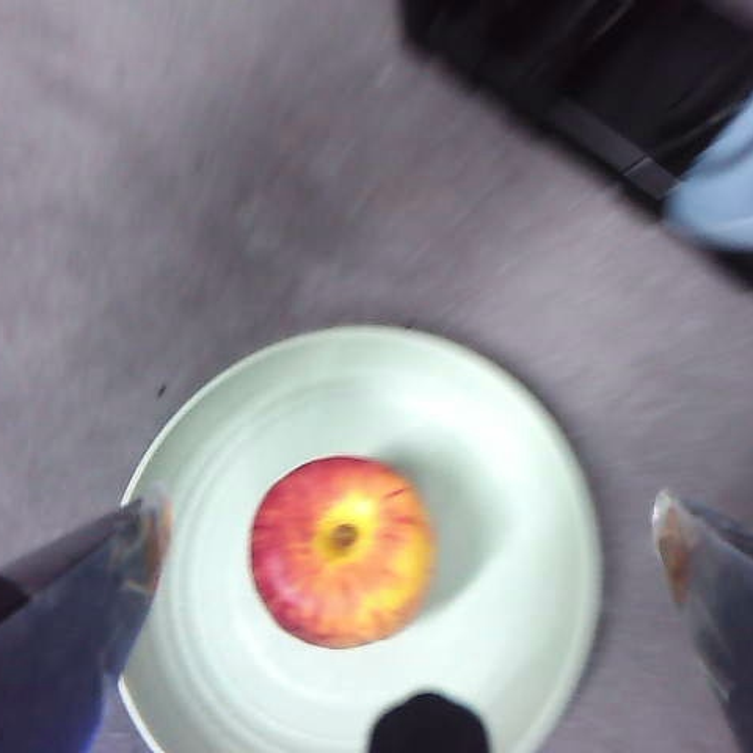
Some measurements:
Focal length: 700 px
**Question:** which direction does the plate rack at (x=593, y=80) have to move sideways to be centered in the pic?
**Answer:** left

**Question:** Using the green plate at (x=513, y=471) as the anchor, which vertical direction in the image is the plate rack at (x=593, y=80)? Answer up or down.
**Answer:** up

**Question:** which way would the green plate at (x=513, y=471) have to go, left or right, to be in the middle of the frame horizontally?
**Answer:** left

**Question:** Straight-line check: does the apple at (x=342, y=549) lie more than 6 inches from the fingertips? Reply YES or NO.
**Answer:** NO

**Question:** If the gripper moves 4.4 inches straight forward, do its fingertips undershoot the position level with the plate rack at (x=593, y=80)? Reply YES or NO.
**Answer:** YES

